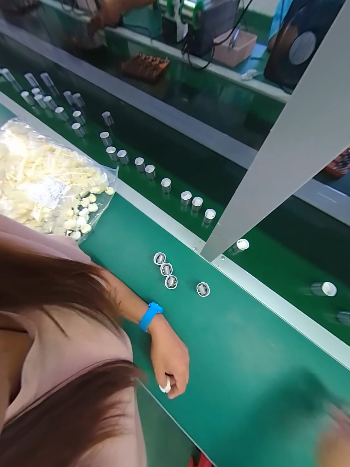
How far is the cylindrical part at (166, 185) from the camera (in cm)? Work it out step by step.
Opposite edges: (165, 177), (166, 193)
True size: about 5.1 cm
Size in pixels = sqrt((166 - 165)^2 + (193 - 177)^2) = 16 px
Focal length: about 150 px
Distance from the camera = focal length * true size / size in pixels = 150 * 5.1 / 16 = 47.8 cm
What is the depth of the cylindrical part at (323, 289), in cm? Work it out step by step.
Opposite edges: (310, 287), (337, 290)
True size: about 6.5 cm
Size in pixels = sqrt((337 - 310)^2 + (290 - 287)^2) = 27 px
Distance from the camera = focal length * true size / size in pixels = 150 * 6.5 / 27 = 36.1 cm
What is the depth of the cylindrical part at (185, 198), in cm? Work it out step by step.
Opposite edges: (186, 190), (186, 206)
True size: about 4.6 cm
Size in pixels = 206 - 190 = 16 px
Distance from the camera = focal length * true size / size in pixels = 150 * 4.6 / 16 = 43.1 cm
